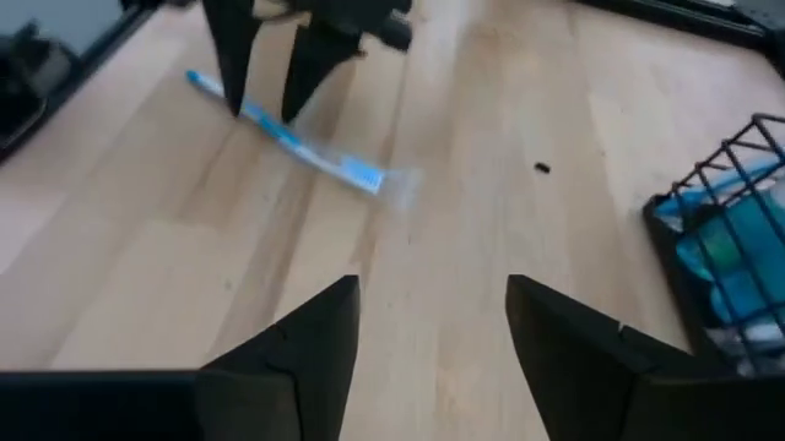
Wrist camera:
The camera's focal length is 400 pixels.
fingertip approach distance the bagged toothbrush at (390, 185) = 0.183 metres
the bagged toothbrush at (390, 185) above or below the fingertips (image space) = above
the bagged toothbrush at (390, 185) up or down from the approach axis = down
